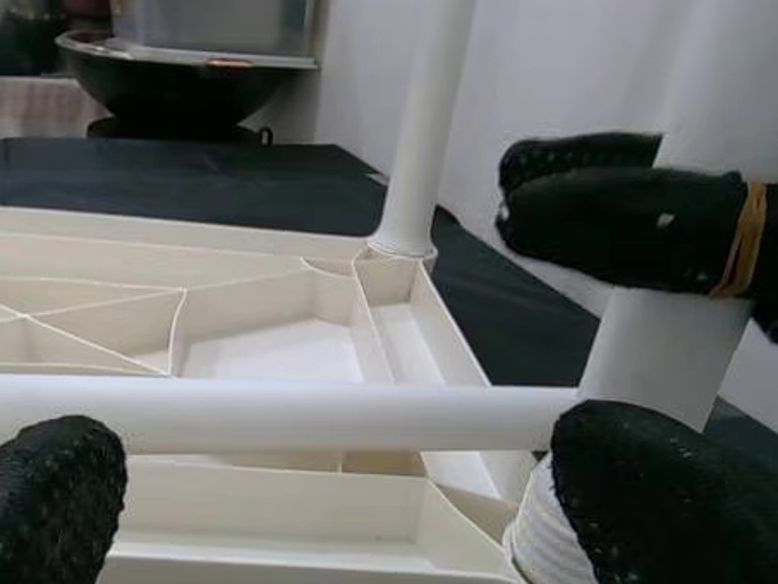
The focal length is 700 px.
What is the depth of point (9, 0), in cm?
104.0
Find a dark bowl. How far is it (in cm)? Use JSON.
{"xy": [218, 93], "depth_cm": 89.4}
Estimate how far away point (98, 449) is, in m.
0.09
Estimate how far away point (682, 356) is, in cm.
18.3
